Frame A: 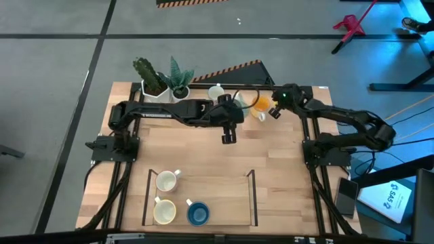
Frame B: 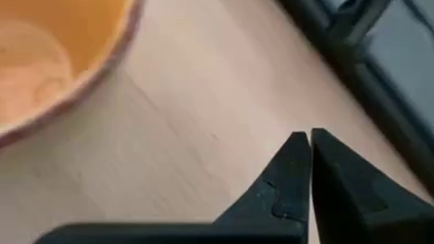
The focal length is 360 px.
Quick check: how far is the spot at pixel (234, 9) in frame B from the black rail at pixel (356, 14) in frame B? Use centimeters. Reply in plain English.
approx 7 centimetres
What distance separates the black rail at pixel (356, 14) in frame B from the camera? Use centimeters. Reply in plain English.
Roughly 19 centimetres from the viewpoint.
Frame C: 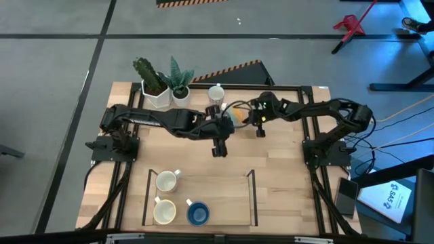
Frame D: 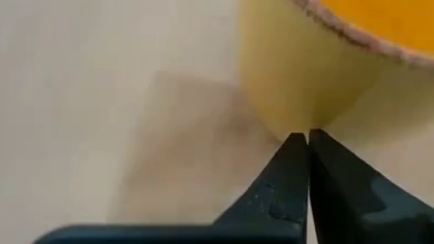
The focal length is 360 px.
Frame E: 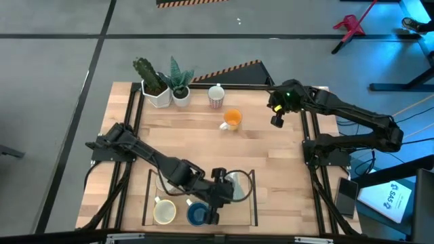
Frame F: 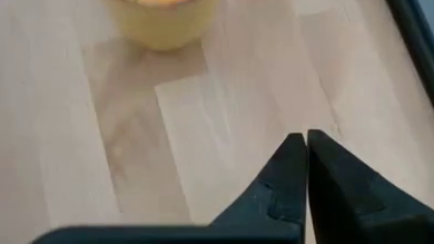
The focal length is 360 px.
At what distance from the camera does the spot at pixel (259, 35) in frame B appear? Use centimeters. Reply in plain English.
About 20 centimetres.
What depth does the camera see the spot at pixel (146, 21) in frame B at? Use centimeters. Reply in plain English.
Around 18 centimetres.
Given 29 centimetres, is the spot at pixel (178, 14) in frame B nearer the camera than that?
yes
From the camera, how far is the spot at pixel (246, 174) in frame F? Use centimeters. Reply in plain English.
29 centimetres, roughly.
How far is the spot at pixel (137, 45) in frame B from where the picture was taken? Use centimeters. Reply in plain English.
It's about 18 centimetres away.
